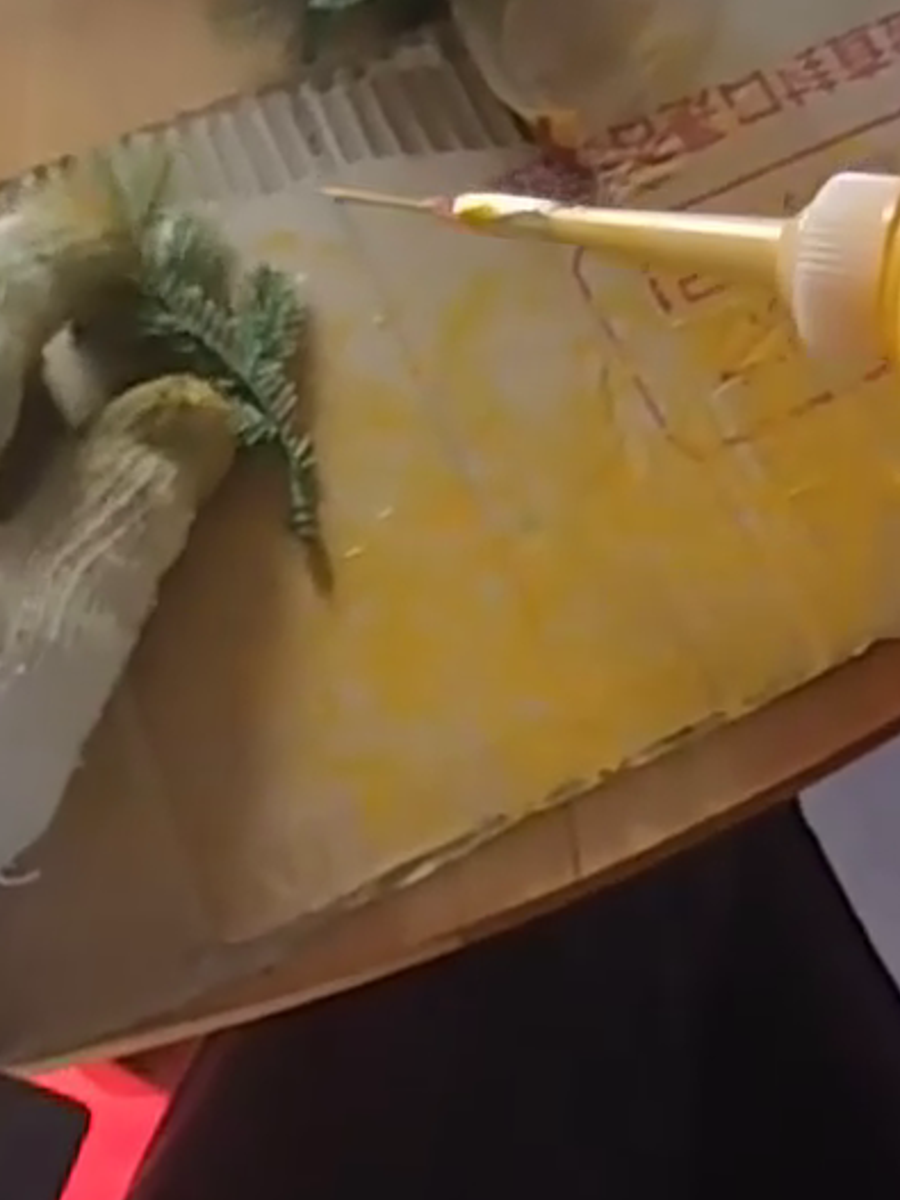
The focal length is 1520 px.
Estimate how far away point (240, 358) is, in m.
0.299
